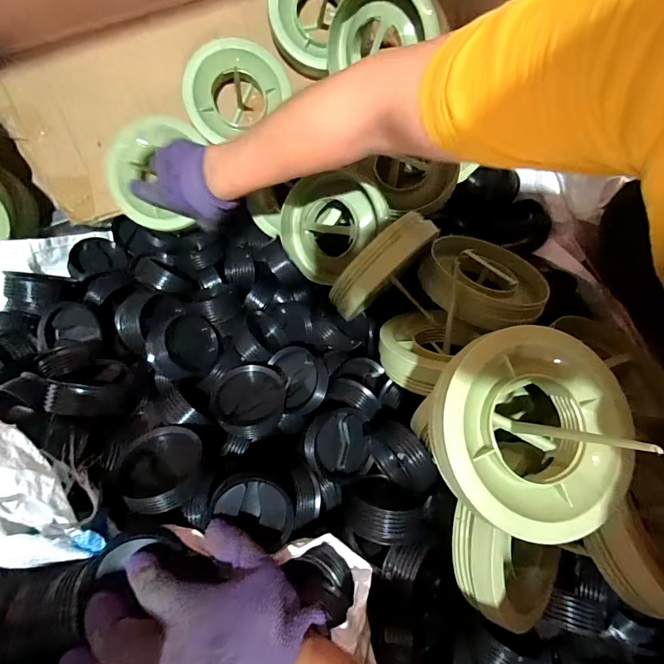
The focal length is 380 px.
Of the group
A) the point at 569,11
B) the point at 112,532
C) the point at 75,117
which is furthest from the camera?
the point at 75,117

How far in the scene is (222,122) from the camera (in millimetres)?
495

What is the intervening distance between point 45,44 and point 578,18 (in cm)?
59.3

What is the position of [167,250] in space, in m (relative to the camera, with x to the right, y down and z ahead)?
(-0.228, -0.114, 0.534)

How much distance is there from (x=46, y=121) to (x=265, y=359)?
16.60 inches

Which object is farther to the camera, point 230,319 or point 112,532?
point 230,319

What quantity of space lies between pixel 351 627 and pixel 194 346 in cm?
29.6

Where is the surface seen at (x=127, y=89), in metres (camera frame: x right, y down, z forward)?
(-0.271, -0.322, 0.511)

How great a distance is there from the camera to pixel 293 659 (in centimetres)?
25.1

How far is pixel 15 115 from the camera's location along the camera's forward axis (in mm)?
482

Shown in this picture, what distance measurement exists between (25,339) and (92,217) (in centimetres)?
17.9

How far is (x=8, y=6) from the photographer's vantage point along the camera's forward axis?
0.459 m

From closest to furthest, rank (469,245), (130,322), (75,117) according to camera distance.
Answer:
(130,322) < (469,245) < (75,117)

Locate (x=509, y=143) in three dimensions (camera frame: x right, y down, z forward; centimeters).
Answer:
(10.5, -11.1, 22.1)

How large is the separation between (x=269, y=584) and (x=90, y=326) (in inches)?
13.20

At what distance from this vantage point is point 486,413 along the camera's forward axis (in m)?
0.258

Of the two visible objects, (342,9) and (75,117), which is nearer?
(342,9)

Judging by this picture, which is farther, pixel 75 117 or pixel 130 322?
pixel 75 117

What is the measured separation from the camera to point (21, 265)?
469 mm

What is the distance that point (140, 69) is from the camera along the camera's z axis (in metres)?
0.505

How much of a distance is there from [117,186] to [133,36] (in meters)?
0.197

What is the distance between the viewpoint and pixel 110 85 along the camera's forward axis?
50.3cm

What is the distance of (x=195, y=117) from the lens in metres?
0.484
